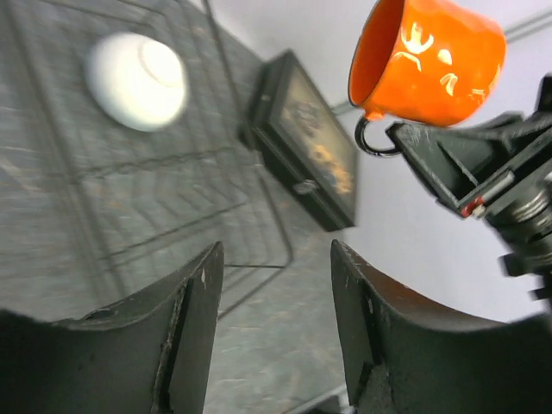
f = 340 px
Would moving the gripper right in the camera's view bring it closer to the orange mug? Yes.
Does the orange mug come before or after the image centre in a right-to-left scan? Before.
